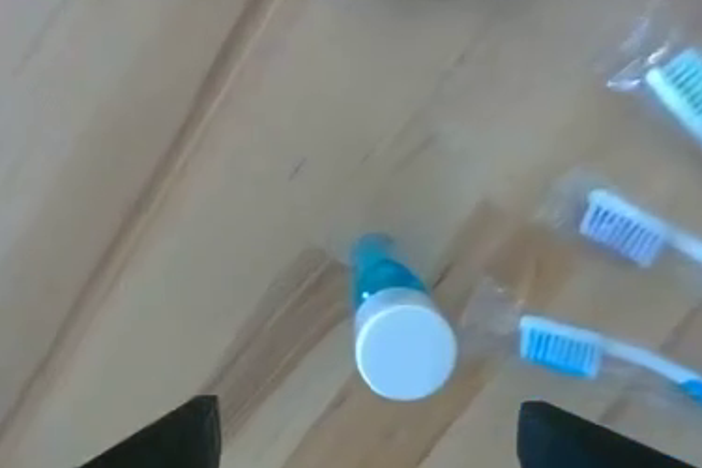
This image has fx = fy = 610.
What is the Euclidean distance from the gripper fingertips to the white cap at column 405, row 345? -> 2.7 cm
